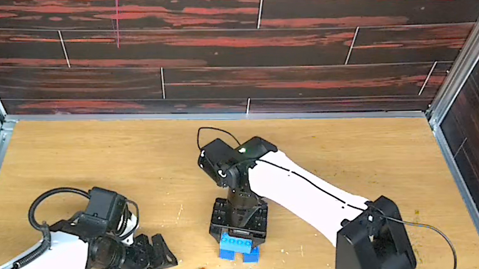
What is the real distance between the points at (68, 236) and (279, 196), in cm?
30.8
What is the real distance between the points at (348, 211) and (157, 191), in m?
0.561
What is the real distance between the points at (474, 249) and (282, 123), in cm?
52.5
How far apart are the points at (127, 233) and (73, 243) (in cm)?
18.3
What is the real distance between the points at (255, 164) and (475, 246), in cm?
61.1
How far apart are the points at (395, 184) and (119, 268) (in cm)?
69.4
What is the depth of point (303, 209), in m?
0.635
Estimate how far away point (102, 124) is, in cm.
121.5
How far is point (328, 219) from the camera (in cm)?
59.5
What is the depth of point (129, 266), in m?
0.792
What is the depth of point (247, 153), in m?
0.715
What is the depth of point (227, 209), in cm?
83.6
